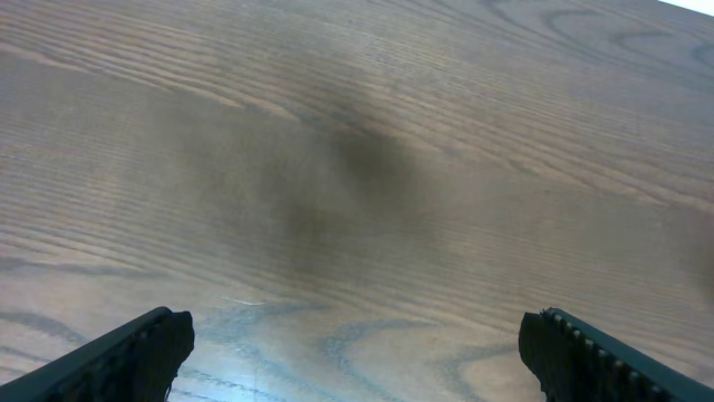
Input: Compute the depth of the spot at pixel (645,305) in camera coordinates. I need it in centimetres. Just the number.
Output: 39
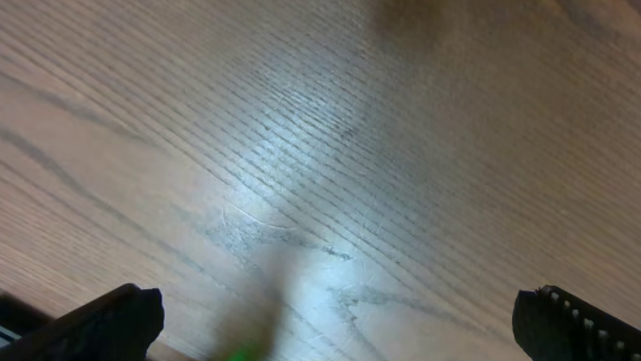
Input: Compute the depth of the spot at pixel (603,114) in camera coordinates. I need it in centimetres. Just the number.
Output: 19
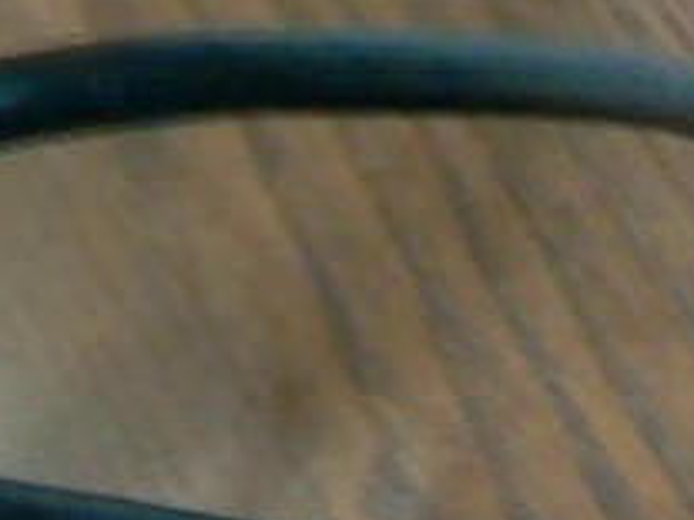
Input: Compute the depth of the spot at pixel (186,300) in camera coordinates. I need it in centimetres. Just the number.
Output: 18
